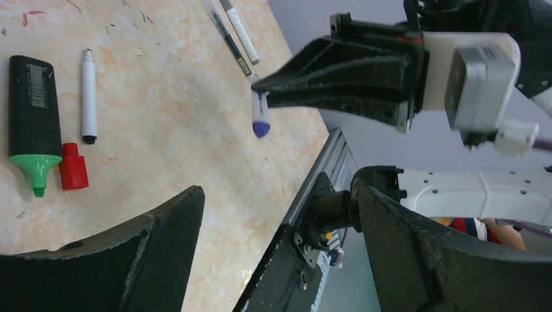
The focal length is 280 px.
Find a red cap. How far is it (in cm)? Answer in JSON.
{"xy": [71, 165], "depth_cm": 19.9}
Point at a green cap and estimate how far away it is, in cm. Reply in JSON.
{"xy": [35, 162], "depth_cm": 17.9}
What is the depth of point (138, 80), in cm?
27.8
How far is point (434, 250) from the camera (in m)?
0.07
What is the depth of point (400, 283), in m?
0.10
